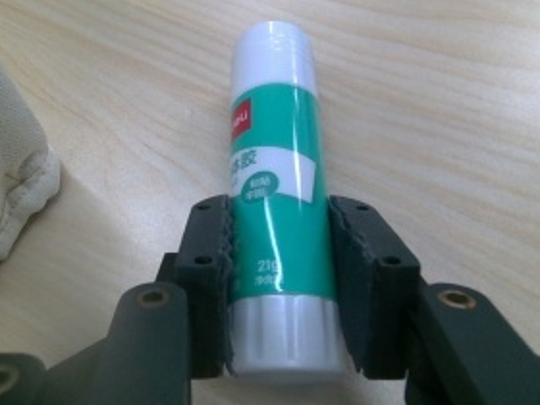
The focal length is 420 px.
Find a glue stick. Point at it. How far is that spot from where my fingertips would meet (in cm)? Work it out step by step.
Where the fingertips would meet: at (275, 230), depth ≈ 11.2 cm
Glue stick: at (286, 346), depth ≈ 8.0 cm
Ahead = object depth − fingertip depth = 8.0 − 11.2 = -3.2 cm
Right of the fingertips ≈ 0.0 cm
Down from the fingertips ≈ 2.0 cm
Straight-line distance = √(ahead² + right² + down²) = √((-3.2)² + 0.0² + 2.0²) = 3.8 cm
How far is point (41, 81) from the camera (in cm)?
15.7
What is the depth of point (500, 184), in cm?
12.6
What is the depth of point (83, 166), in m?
0.138
